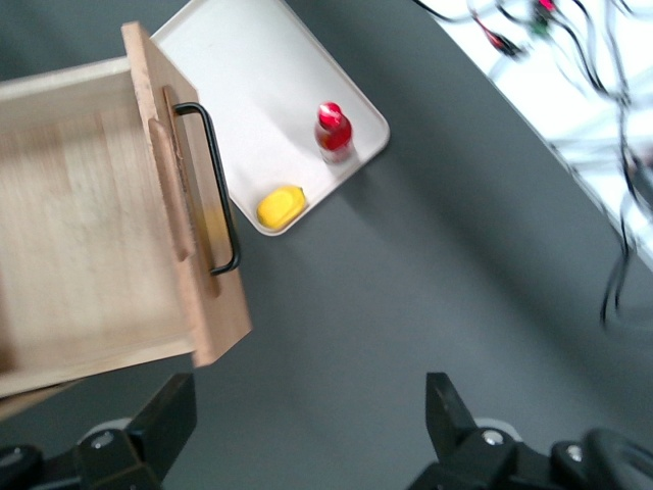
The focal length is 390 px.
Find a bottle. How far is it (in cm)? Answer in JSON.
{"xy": [332, 127], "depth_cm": 50.3}
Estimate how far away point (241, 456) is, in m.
0.653
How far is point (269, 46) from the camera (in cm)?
64.8
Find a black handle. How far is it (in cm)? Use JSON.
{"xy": [187, 107], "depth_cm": 34.6}
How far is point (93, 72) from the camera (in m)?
0.354
